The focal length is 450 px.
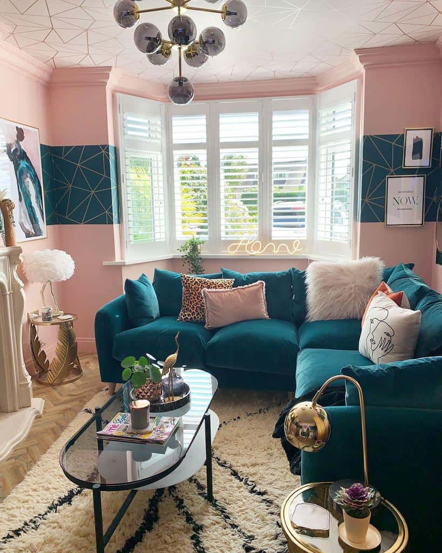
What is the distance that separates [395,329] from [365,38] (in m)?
2.44

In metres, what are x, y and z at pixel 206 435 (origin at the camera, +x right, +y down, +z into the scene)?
(-0.07, 0.79, 2.22)

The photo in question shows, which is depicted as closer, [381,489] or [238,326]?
[381,489]

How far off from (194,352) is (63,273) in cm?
136

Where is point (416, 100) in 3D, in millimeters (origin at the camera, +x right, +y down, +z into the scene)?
(1685, -1515, 3828)

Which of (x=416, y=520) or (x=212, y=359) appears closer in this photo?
(x=416, y=520)

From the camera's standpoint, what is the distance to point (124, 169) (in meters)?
4.42

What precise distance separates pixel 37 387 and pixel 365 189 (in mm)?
3292

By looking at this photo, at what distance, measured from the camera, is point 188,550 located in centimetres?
188

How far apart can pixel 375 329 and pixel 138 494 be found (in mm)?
1528

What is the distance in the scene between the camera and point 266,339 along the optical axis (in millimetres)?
3100

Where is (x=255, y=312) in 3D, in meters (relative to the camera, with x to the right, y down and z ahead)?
(0.27, 0.29, 3.51)

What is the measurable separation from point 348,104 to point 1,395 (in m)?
3.82

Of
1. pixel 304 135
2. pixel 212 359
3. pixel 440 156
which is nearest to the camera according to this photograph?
pixel 212 359

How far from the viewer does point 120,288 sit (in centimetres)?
443

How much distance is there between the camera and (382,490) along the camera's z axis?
1.59 meters

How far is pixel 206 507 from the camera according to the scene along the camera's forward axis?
6.98 ft

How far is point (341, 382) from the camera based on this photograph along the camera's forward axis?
226 cm

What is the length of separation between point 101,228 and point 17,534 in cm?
290

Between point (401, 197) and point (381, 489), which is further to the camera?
point (401, 197)

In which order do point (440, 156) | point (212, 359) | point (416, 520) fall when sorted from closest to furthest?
point (416, 520) < point (212, 359) < point (440, 156)

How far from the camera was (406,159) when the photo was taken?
3.88 metres

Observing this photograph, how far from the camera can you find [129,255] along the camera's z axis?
179 inches
